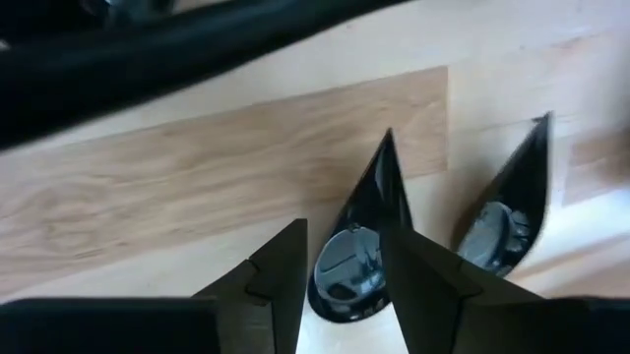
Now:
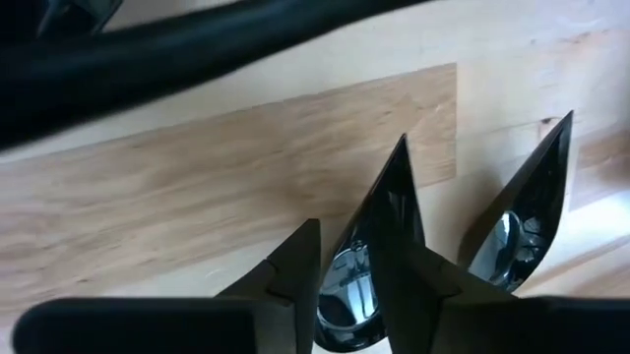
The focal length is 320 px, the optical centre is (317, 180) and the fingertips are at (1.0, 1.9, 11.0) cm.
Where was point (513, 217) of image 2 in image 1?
[503, 209]
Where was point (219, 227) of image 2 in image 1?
[234, 205]
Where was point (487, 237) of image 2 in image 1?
[474, 226]
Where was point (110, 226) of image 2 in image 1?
[146, 199]
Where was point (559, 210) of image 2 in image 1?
[546, 204]
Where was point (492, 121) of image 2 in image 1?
[483, 119]
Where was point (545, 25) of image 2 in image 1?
[534, 31]
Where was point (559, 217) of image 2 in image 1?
[543, 210]
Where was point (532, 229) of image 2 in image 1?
[520, 221]
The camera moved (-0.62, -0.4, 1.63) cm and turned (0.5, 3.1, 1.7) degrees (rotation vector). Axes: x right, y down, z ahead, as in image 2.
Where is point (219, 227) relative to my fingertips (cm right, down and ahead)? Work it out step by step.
In image 1: (234, 205)
Lens distortion: small
Corrected for the turn = (234, 205) rotated by (-0.5, -3.1, -1.7) degrees = (216, 211)
Parallax in y = 211 − 227 = -16 px
Pixels from centre = 211 − 180 = 31 px
Depth = (focal length × move down − pixels from centre × move ahead) ÷ parallax = (320 × (-0.4) − 31 × 1.63) ÷ (-16) = (-128 − 50.53) ÷ (-16) = -178.53 ÷ (-16) = 11.2 cm
Right of the camera = (x − centre x) × depth ÷ focal length = (219 − 317) × 11.2 ÷ 320 = -3.4 cm
Down from the camera = (y − centre y) × depth ÷ focal length = (227 − 180) × 11.2 ÷ 320 = 1.6 cm
Offset = (right, down, depth) − fingertips = (-3.4, 1.6, 11.2) − (1.0, 1.9, 11.0) = (-4.4, -0.3, 0.2) cm
Between the fingers? maybe
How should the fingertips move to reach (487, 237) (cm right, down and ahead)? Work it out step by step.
In image 1: (474, 226)
Lens distortion: small
Corrected for the turn = (474, 226) rotated by (-0.5, -3.1, -1.7) degrees = (455, 223)
Parallax in x = 455 − 487 = -32 px
Pixels from centre = 455 − 317 = 138 px
Depth = (focal length × move right − pixels from centre × move ahead) ÷ parallax = (320 × (-0.62) − 138 × 1.63) ÷ (-32) = (-198.4 − 224.94) ÷ (-32) = -423.34 ÷ (-32) = 13.2 cm
Right of the camera = (x − centre x) × depth ÷ focal length = (487 − 317) × 13.2 ÷ 320 = 7.0 cm
Down from the camera = (y − centre y) × depth ÷ focal length = (237 − 180) × 13.2 ÷ 320 = 2.4 cm
Offset = (right, down, depth) − fingertips = (7.0, 2.4, 13.2) − (1.0, 1.9, 11.0) = (6.0, 0.5, 2.2) cm
Between the fingers? no
